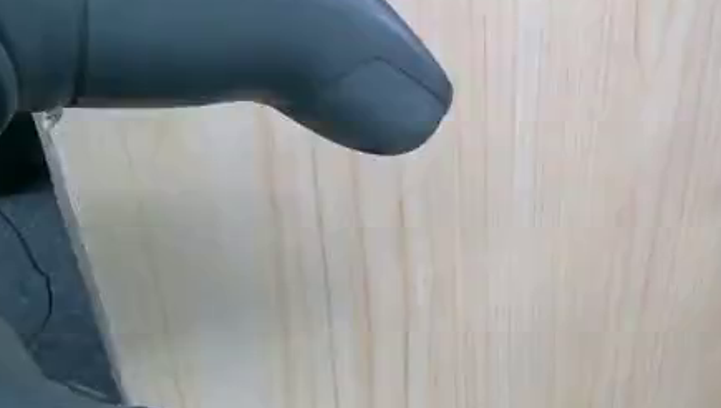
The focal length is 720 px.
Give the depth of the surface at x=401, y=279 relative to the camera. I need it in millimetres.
235 mm
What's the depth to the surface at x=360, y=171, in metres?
0.213 m
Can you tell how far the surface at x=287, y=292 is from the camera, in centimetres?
21.3 cm
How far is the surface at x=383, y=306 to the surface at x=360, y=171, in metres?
0.049 m
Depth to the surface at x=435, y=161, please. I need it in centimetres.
22.5 cm
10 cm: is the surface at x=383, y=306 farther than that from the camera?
yes
